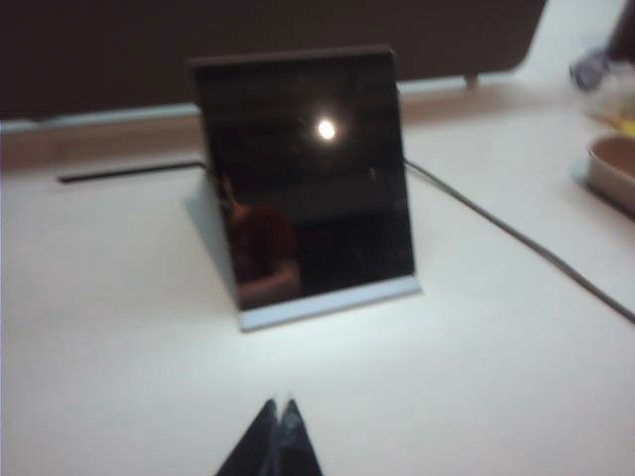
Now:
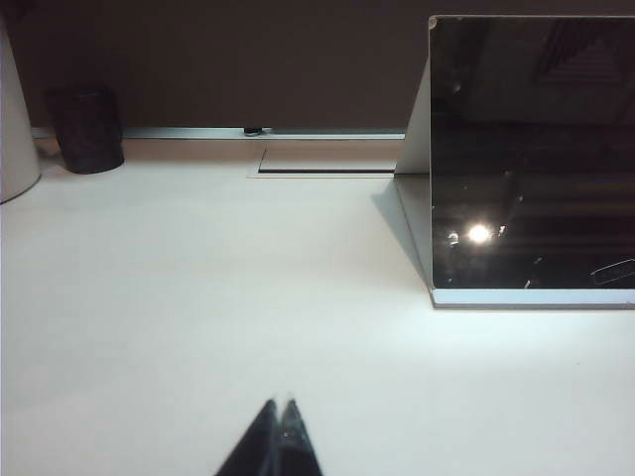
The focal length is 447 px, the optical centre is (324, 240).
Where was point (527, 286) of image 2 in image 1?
[316, 293]
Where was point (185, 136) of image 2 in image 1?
out of view
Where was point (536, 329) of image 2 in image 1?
[325, 335]
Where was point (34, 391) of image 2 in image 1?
out of view
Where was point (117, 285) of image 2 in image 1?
out of view
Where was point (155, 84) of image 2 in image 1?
out of view
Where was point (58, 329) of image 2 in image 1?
out of view
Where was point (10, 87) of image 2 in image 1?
out of view
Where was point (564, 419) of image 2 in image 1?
[336, 416]
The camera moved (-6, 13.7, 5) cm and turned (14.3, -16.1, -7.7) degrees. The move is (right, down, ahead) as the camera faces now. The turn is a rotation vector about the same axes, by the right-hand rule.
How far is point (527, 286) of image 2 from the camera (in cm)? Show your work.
Match in image 1: (316, 293)
Lens distortion: small
Without the rotation = (316, 293) rotated by (-14.3, 16.1, 7.7) degrees = (432, 424)
Parallax in y = 424 - 286 = 138 px
Pixels from centre = 424 - 240 = 184 px
Depth = (focal length * move down - pixels from centre * move ahead) / parallax = (447 * 13.7 - 184 * 5) / 138 = (6123.9 - 920) / 138 = 5203.9 / 138 = 37.7 cm
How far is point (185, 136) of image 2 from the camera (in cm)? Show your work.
Match in image 1: out of view, so can't triangulate
Depth ~ 67.9 cm
